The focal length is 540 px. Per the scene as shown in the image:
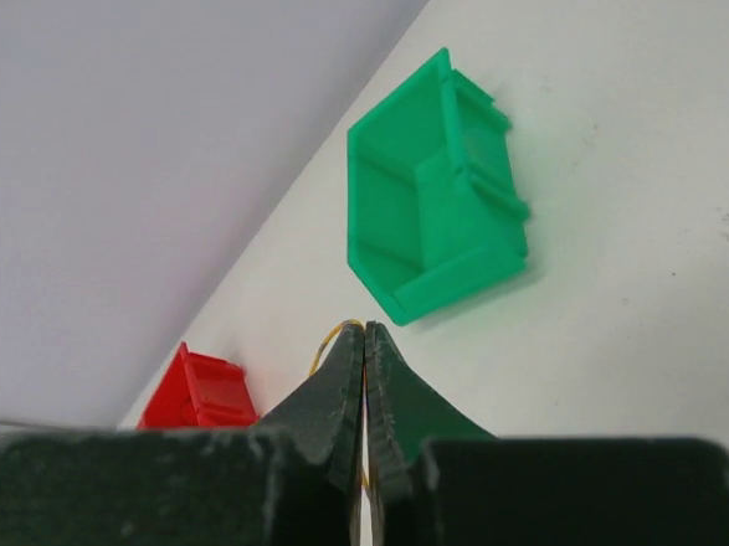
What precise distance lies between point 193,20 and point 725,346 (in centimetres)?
57.7

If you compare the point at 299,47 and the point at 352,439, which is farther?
the point at 299,47

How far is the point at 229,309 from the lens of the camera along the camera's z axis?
30.10 inches

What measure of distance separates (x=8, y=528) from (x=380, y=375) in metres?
0.077

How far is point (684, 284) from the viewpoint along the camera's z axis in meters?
0.298

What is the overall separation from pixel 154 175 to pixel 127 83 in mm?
123

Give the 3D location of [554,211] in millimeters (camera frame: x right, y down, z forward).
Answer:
(137, -44, 383)

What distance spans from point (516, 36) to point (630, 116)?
0.533 ft

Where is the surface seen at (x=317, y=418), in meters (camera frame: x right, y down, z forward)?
(-0.007, 0.022, 0.083)

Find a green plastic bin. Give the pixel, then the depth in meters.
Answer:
(426, 217), 0.483 meters

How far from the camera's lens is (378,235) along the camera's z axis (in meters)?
0.443

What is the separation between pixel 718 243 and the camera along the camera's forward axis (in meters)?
0.291

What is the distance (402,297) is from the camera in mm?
413

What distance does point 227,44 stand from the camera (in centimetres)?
60.7

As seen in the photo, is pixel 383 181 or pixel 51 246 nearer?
pixel 383 181

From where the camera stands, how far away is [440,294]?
1.306ft

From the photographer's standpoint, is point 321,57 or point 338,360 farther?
point 321,57

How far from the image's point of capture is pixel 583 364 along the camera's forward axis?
1.083 feet
